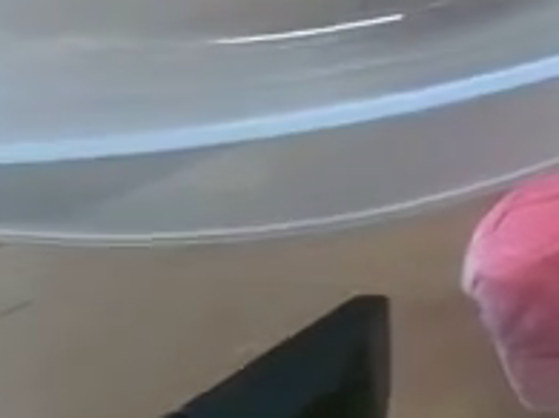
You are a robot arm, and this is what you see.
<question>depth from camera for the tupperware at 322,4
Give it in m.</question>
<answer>About 0.120 metres from the camera.</answer>
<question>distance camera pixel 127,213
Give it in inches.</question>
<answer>Roughly 4.9 inches.</answer>
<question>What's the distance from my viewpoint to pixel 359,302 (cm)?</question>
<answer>Its depth is about 10.3 centimetres.</answer>
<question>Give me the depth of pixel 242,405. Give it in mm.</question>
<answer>79 millimetres from the camera.</answer>
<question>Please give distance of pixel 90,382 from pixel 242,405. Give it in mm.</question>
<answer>56 millimetres or so.</answer>
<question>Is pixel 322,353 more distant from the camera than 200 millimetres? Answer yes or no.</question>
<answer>no</answer>
